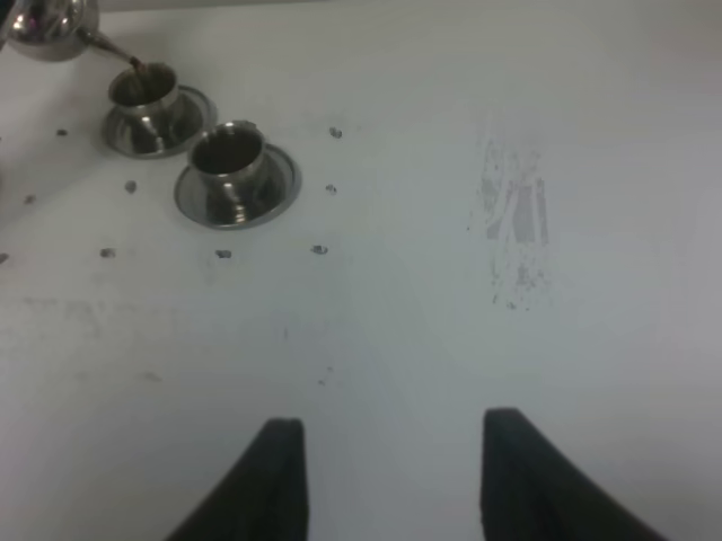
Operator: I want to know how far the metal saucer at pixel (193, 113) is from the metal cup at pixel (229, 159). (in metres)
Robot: Approximately 0.104 m.
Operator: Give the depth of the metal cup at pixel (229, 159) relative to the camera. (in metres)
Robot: It's about 0.517 m away.
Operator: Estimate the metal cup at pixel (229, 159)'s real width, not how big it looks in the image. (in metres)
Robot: I'd estimate 0.048 m.
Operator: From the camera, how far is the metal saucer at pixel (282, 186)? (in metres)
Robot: The metal saucer at pixel (282, 186) sits about 0.527 m away.
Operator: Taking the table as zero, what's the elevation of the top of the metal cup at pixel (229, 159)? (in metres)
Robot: It reaches 0.043 m.
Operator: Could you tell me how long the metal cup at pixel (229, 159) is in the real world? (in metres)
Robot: I'd put the metal cup at pixel (229, 159) at 0.069 m.
